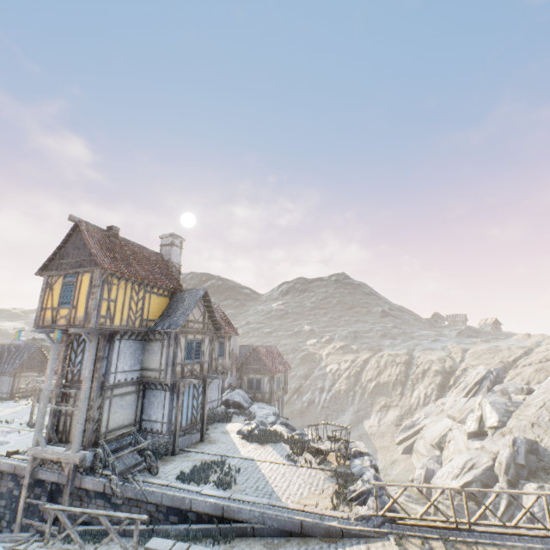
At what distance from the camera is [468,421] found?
31281mm

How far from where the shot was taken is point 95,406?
14336 mm

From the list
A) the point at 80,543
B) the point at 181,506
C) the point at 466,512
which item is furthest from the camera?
the point at 181,506

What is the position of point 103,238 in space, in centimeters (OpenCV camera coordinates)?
(-1019, -217, 1634)

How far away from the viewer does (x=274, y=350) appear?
120ft

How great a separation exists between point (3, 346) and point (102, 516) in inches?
1578

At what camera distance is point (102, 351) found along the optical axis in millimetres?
14930

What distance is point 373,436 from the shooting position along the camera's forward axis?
4222 cm

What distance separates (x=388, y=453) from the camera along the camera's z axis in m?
37.6

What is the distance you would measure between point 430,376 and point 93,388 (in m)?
55.7

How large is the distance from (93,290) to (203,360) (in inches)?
330

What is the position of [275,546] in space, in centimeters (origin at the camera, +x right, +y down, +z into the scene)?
(1, 946, 956)

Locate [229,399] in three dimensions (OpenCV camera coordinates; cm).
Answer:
(-439, 1208, 2675)

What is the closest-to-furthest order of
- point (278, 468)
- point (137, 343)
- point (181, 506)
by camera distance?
point (181, 506)
point (278, 468)
point (137, 343)

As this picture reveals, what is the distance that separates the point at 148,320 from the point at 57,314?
4.51 metres

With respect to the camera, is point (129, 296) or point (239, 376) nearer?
point (129, 296)

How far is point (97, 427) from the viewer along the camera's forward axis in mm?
14227

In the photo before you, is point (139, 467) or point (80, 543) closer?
point (80, 543)

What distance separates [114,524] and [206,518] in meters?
4.67

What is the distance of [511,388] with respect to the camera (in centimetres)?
3234

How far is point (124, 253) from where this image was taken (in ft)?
55.9

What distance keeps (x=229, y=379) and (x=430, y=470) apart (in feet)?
79.6
